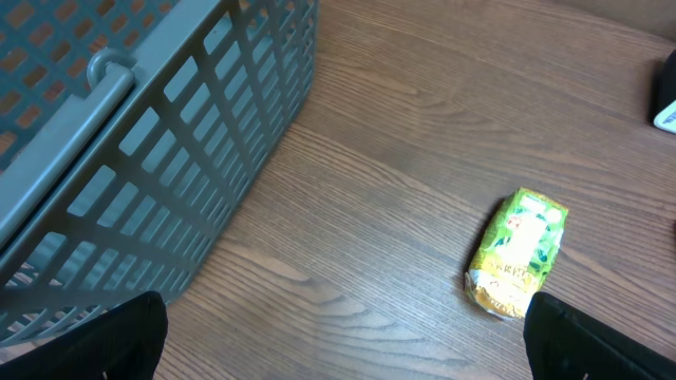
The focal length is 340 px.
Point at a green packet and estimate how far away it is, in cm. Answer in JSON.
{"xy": [512, 262], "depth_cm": 34.6}
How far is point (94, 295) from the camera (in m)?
0.204
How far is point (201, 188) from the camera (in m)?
0.266
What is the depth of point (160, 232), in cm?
24.0
